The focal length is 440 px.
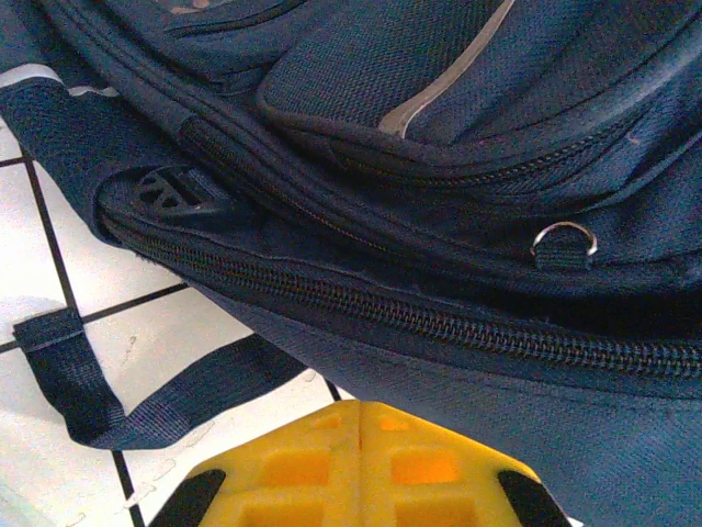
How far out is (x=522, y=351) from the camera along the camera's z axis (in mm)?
103

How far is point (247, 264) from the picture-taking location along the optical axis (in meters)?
0.128

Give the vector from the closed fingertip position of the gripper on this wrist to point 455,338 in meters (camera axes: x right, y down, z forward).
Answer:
(0.025, -0.016, 0.014)

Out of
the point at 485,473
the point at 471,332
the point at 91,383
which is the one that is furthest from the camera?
the point at 91,383

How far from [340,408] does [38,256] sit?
20.3 centimetres

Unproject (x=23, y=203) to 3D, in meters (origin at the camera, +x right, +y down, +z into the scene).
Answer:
(-0.169, -0.032, 0.223)

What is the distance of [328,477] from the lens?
0.068 meters

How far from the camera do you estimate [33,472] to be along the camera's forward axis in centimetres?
17.9

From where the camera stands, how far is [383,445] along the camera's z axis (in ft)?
0.235

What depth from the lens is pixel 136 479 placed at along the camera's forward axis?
186 mm

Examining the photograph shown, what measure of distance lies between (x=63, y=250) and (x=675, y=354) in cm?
25.1

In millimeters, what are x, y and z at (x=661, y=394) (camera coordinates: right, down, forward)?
(70, 29, 96)

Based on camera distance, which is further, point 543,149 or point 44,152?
point 44,152

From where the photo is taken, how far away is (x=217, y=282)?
0.437ft

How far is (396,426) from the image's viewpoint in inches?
3.08

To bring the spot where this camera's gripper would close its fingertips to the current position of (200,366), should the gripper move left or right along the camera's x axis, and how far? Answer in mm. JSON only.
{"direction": "left", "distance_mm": 73}

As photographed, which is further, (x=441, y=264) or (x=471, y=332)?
(x=441, y=264)

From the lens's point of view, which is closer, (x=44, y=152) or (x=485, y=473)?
(x=485, y=473)

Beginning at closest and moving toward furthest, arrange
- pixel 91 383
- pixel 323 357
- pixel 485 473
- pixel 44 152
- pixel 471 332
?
pixel 485 473 < pixel 471 332 < pixel 323 357 < pixel 44 152 < pixel 91 383

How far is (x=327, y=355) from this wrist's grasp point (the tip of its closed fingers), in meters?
0.034

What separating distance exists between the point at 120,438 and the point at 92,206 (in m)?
0.101

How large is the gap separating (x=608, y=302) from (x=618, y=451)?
0.038m

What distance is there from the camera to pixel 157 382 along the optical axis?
0.204 m

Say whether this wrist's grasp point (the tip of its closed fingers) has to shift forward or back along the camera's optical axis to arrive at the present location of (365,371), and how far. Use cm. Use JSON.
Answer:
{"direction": "forward", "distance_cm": 2.8}

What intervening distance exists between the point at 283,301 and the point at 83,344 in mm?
134

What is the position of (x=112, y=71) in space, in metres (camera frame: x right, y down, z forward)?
(-0.102, -0.083, 0.185)
